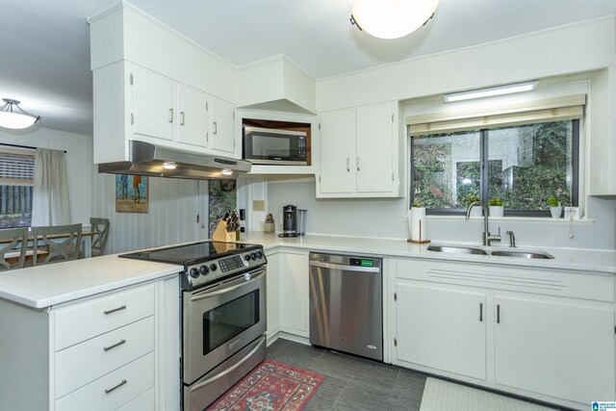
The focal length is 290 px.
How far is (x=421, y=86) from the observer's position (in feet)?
8.09

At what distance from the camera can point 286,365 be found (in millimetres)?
2309

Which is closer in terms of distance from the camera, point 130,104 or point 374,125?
point 130,104

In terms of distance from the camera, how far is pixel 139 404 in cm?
152

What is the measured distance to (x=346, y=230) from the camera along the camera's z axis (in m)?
3.07

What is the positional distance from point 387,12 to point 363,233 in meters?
2.01

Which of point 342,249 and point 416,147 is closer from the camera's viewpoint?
point 342,249

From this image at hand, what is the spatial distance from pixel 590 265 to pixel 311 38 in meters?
2.31

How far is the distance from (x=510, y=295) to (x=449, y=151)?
1383 millimetres

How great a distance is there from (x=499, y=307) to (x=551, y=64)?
5.74ft

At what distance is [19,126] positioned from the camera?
10.7 ft

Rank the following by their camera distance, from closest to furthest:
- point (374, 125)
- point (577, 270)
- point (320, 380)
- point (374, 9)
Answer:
point (374, 9), point (577, 270), point (320, 380), point (374, 125)

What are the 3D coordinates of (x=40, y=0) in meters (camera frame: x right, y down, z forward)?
(-1.57, -1.21, 1.72)

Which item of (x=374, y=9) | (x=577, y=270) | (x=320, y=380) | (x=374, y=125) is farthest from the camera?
(x=374, y=125)

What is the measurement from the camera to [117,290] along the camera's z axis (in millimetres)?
1426

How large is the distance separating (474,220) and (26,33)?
147 inches

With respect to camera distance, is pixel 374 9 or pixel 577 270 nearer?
pixel 374 9

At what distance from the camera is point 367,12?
1.40 m

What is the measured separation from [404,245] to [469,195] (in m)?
0.81

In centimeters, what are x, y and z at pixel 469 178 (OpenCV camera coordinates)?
(147, -25, 266)

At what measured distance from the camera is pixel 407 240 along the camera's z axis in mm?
2697

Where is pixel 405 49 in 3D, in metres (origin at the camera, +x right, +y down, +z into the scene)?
(0.77, -1.24, 2.31)

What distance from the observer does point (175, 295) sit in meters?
1.72
